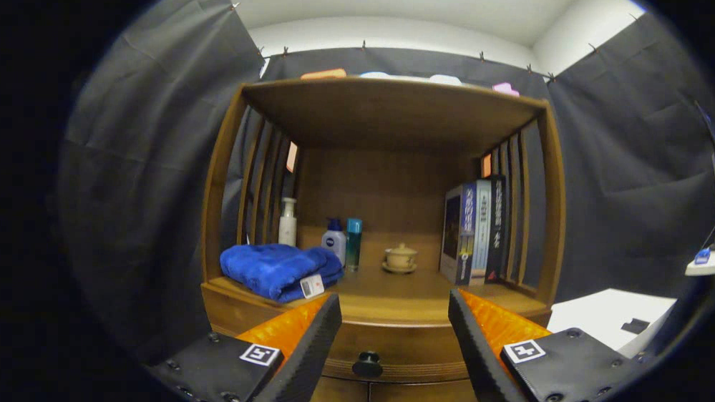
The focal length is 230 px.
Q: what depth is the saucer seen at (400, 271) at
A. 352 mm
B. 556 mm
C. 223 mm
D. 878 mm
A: B
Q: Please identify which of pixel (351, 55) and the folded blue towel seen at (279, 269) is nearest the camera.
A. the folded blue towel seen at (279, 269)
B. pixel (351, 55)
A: A
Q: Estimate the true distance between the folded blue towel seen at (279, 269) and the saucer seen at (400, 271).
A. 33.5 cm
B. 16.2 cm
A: A
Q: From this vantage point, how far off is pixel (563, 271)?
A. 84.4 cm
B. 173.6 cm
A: A
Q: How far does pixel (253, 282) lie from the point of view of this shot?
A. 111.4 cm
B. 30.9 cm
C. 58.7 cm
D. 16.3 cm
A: B
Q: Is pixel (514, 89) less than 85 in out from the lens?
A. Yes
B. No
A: A
